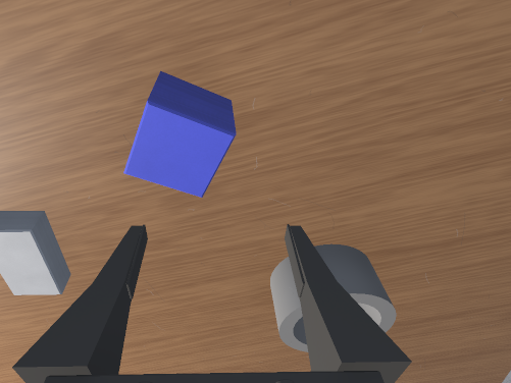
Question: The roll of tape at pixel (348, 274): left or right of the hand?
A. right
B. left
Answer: A.

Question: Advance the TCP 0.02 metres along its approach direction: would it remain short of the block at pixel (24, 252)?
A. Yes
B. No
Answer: A.

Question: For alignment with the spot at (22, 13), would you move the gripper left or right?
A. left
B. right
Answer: A.

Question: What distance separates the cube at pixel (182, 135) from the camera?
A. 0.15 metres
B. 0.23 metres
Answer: A.

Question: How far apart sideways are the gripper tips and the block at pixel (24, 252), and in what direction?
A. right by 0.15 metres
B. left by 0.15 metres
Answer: B.

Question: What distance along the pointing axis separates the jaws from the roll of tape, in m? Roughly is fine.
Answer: 0.05 metres

